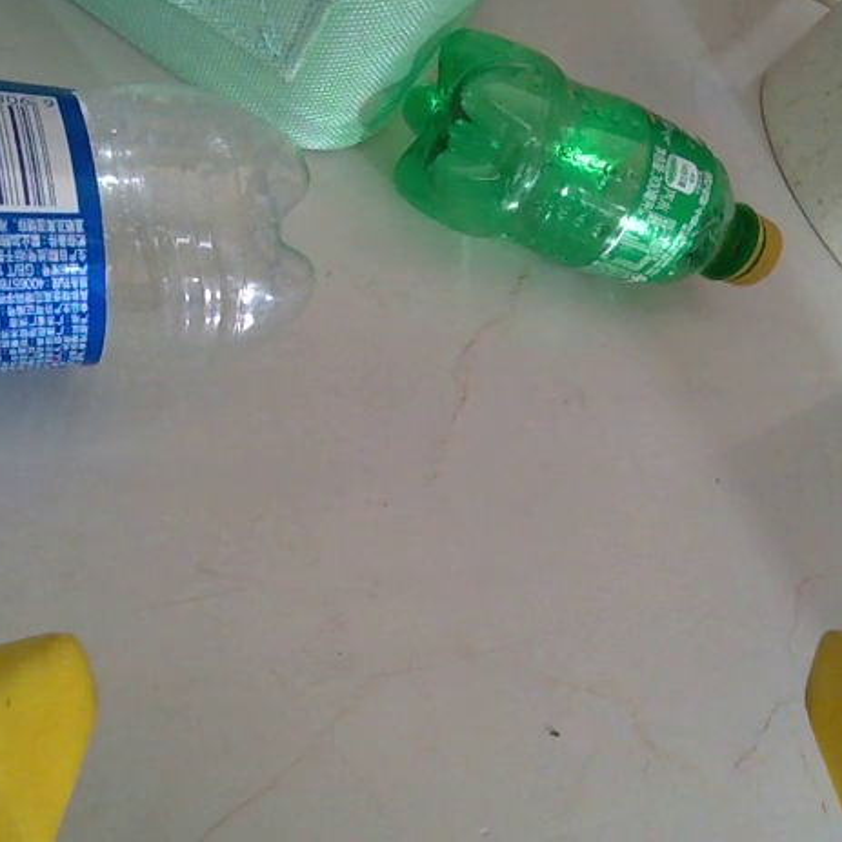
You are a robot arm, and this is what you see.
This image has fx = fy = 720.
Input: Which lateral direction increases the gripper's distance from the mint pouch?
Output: right
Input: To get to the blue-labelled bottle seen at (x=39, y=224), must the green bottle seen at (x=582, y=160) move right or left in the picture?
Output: left
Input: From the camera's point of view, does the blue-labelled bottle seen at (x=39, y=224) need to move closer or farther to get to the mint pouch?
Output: farther
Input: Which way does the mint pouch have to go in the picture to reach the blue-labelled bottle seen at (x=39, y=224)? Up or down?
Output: down
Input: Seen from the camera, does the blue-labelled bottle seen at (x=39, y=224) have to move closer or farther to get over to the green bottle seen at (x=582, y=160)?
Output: farther
